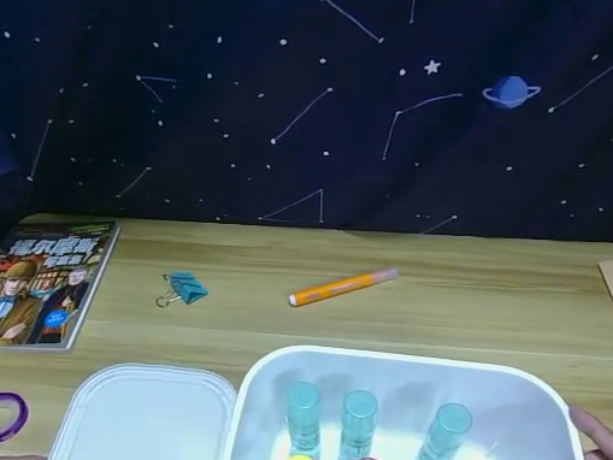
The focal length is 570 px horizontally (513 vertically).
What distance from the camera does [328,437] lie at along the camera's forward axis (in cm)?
50.0

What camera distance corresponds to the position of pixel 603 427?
0.387 m

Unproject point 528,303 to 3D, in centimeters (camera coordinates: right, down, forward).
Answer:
(24.7, 9.2, 63.6)

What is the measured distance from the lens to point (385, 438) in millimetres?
519

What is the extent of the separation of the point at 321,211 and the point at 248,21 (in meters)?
0.282

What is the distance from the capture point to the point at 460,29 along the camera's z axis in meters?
0.510

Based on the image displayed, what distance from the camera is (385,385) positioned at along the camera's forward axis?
19.00 inches

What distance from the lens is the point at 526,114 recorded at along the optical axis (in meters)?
0.558

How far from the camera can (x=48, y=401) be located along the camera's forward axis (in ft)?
1.813

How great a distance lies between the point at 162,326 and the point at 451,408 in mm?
339

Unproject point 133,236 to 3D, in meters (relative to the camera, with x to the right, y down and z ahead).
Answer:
(-0.223, 0.010, 0.719)

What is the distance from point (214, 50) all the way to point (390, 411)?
39.1 cm

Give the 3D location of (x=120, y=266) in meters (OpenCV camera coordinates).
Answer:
(-0.227, 0.049, 0.681)

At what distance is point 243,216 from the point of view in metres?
0.725

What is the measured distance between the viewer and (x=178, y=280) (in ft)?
2.119

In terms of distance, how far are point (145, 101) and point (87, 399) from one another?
33.1cm

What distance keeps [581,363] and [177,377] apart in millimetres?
411
